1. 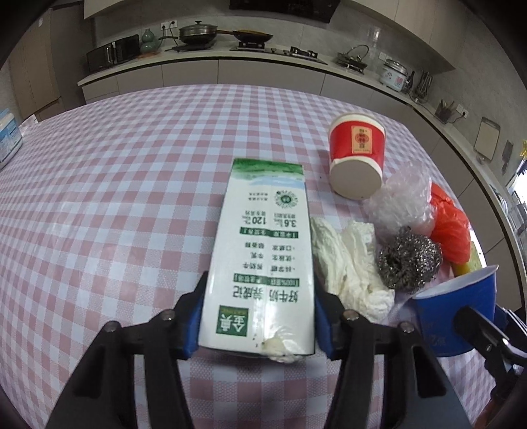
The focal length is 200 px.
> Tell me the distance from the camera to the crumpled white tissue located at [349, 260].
11.3 cm
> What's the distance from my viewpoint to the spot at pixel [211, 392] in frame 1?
8.7 cm
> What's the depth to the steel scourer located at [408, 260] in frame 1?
10.4 cm
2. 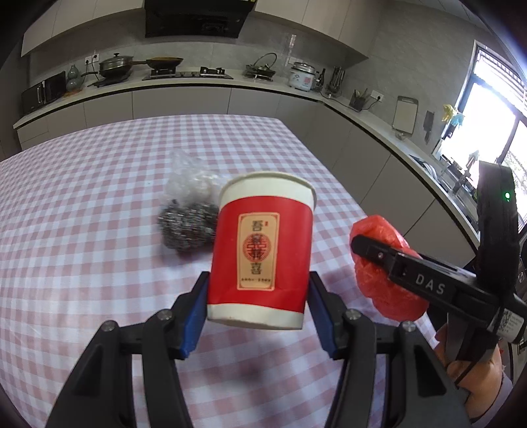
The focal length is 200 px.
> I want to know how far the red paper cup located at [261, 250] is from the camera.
9.7 cm
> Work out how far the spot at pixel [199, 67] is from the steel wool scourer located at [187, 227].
200.0 cm
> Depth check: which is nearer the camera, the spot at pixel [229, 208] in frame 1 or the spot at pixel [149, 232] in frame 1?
the spot at pixel [229, 208] in frame 1
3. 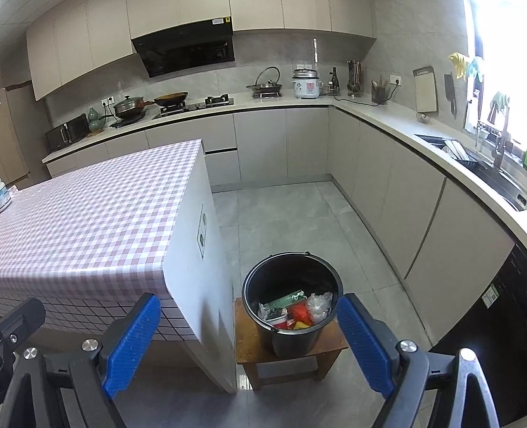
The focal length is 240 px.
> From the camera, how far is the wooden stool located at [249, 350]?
63.9 cm
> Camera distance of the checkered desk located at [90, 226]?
44.6 cm
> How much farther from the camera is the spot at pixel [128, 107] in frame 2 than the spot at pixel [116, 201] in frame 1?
92.9 cm
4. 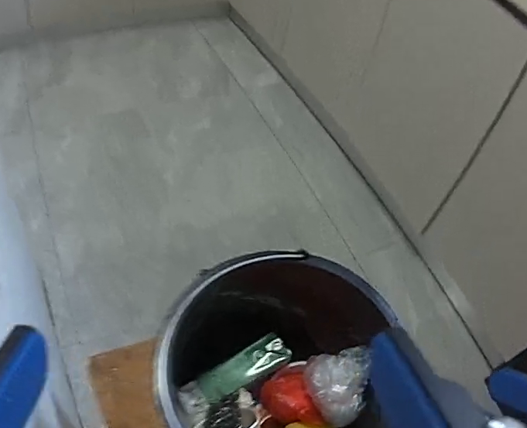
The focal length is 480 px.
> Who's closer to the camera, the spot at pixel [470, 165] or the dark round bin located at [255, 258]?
the dark round bin located at [255, 258]
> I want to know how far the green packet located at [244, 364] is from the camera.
50.7 cm
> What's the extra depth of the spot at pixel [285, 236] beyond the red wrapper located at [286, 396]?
85.1 cm
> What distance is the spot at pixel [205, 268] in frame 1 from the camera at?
13.3 cm
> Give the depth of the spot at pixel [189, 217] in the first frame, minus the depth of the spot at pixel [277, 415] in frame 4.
-31.6 cm
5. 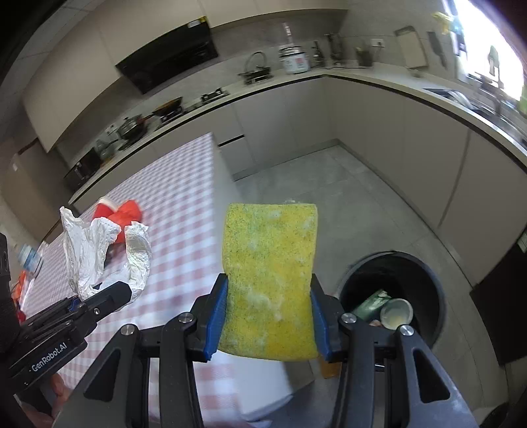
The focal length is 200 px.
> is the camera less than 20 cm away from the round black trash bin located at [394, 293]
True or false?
false
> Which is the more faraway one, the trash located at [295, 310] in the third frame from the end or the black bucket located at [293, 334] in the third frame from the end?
the trash
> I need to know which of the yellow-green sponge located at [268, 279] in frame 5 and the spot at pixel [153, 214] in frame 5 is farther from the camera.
the spot at pixel [153, 214] in frame 5
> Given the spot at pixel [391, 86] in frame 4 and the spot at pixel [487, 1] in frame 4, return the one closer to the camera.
the spot at pixel [487, 1] in frame 4
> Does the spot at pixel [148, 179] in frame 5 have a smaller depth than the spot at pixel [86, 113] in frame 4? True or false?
true
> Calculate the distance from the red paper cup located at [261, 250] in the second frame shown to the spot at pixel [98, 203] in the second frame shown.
25.5 cm
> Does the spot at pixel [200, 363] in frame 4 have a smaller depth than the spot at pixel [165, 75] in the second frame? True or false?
true
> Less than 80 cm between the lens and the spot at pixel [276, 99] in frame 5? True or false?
false
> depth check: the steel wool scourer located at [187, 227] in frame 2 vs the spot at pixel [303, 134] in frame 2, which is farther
the spot at pixel [303, 134] in frame 2
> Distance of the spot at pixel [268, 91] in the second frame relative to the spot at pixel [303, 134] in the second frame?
60.5 cm
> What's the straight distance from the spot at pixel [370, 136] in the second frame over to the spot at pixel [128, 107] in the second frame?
179.3 cm
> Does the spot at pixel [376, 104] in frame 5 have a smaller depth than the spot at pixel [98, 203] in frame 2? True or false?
false
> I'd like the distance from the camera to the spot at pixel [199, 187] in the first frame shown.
17.3 cm
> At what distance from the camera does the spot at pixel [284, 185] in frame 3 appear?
226.9 cm
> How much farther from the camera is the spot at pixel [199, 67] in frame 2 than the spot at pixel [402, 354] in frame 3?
135.9 cm
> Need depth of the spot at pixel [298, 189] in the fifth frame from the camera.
158.6 cm
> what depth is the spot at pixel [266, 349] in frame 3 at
63.5 cm
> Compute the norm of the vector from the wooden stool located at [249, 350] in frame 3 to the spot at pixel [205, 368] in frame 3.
15.5 cm
